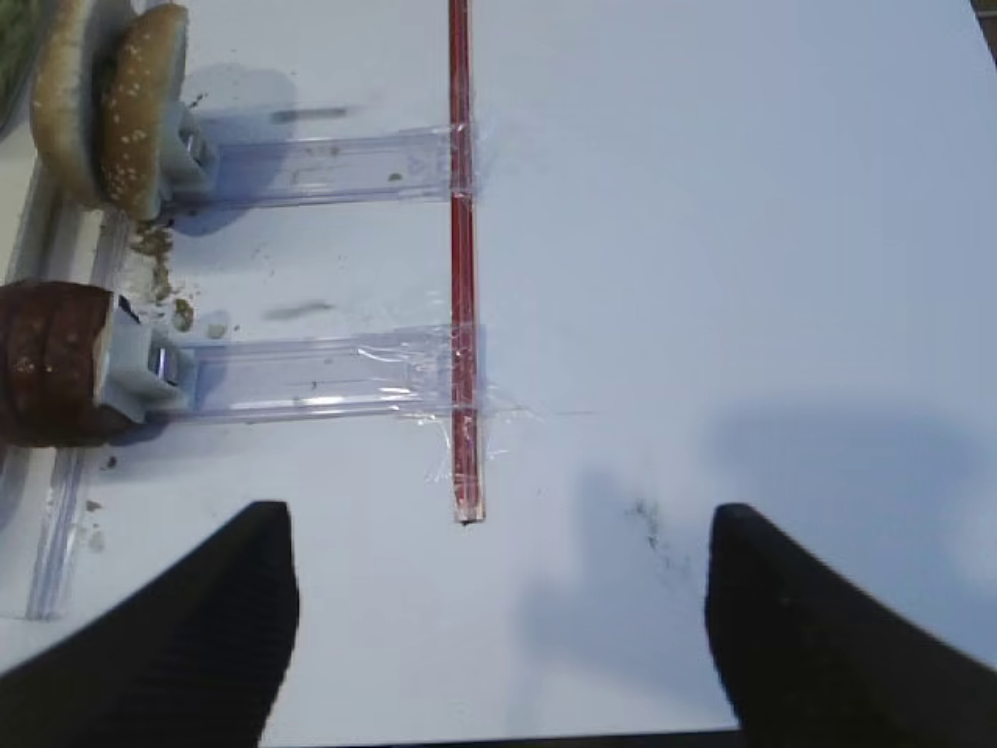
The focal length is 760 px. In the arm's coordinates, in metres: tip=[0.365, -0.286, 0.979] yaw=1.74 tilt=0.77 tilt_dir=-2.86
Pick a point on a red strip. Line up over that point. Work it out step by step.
Red strip: pixel (469, 497)
Where the gripper would land: (547, 618)
Gap right in the picture: about -0.031 m
Gap up in the picture: about 0.046 m
Picture right, in the arm's axes = (cos(yaw), sin(yaw)) = (cos(1.74), sin(1.74)) = (-0.168, 0.986)
Picture up, in the arm's axes = (-sin(yaw), cos(yaw)) = (-0.986, -0.168)
Move = gap right * picture right + gap up * picture up = -0.031 * (-0.168, 0.986) + 0.046 * (-0.986, -0.168) = (-0.040, -0.038) m
New position = tip + move = (0.365, -0.286) + (-0.040, -0.038) = (0.325, -0.324) m
Length of the move = sqrt((-0.040)^2 + (-0.038)^2) = 0.055 m
Lined up before the move (within 0.02 m)? 0.055 >= 0.02, so no
